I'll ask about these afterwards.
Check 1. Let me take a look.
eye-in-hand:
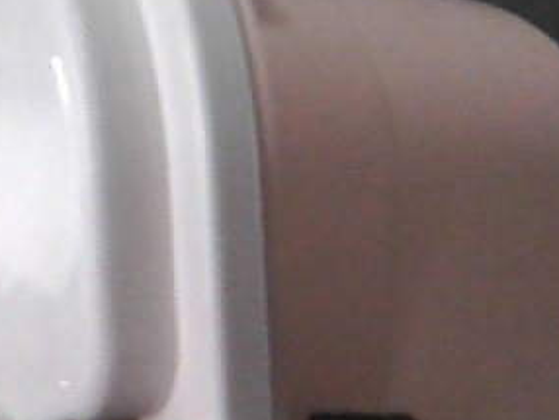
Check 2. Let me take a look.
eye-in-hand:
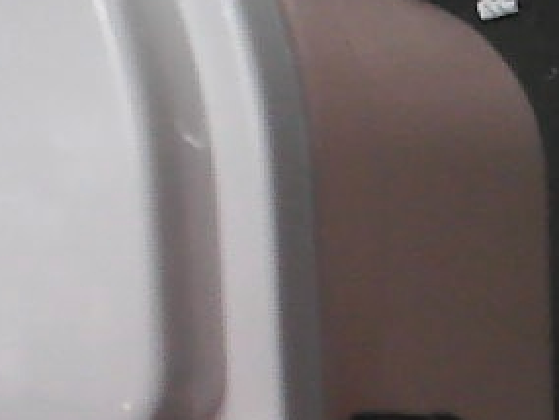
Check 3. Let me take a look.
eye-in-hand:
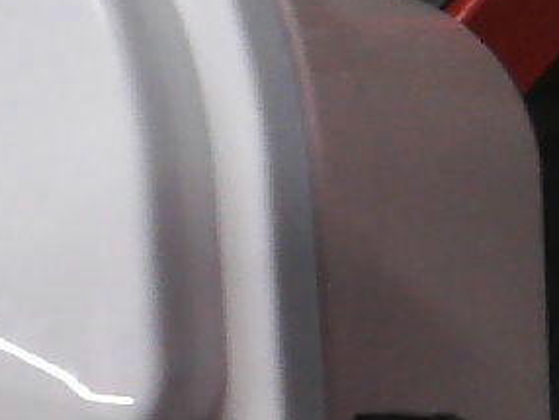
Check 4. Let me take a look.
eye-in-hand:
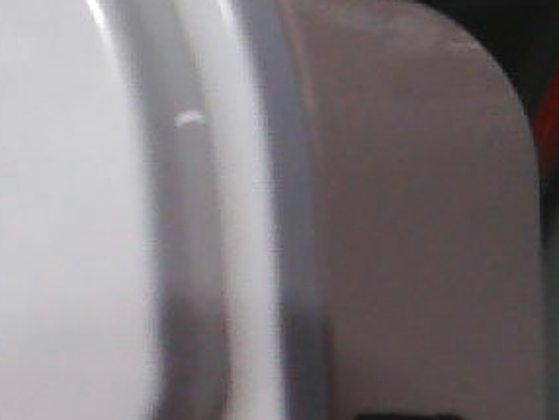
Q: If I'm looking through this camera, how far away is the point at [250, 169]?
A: 99 mm
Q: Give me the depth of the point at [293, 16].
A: 107 mm
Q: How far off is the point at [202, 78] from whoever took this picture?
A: 100 mm
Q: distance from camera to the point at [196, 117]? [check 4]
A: 99 mm
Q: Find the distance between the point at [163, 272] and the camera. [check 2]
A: 95 mm
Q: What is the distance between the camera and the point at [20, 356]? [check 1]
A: 104 mm
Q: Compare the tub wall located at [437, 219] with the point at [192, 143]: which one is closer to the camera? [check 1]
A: The point at [192, 143]
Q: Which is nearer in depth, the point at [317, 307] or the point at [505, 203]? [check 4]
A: The point at [317, 307]
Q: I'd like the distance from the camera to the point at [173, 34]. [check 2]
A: 98 mm
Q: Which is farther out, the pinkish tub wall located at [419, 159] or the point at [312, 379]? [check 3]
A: The pinkish tub wall located at [419, 159]
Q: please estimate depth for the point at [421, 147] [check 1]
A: 122 mm
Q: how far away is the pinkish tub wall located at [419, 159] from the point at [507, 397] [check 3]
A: 42 mm
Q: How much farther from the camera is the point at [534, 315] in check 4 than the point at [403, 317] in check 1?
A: 44 mm
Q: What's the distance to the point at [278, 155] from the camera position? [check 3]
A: 96 mm
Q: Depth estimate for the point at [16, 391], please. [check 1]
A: 104 mm
